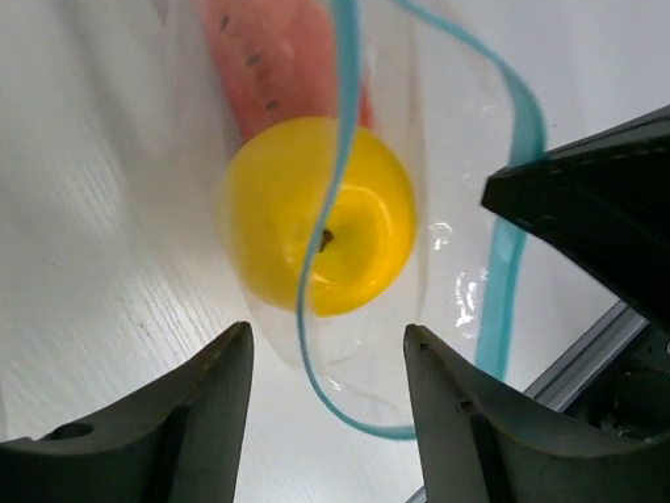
Camera distance of the surface at <201, 494>? A rough figure will do. Spell it out.
=> Eighty-six millimetres.
what is distance of the surface at <607, 498> to the camera
A rough figure will do. Spell it out.
=> Forty-five millimetres.
What's nearer the camera in this picture, the surface at <62, 134> or the surface at <262, 415>?
=> The surface at <62, 134>.
What's the depth of the surface at <448, 351> in this frame? A rough figure will do. Spell it out.
=> One hundred sixteen millimetres.
Looking at this photo, is the surface at <568, 393> or the surface at <580, 187> farther from where the picture was taken?
=> The surface at <568, 393>.
The surface at <62, 134> from the surface at <201, 494>, distance? A rough figure will do. Spell it out.
=> One hundred eighty-eight millimetres.
